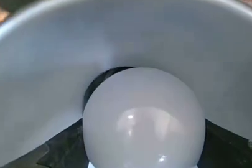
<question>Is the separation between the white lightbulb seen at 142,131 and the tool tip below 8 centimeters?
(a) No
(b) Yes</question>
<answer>b</answer>
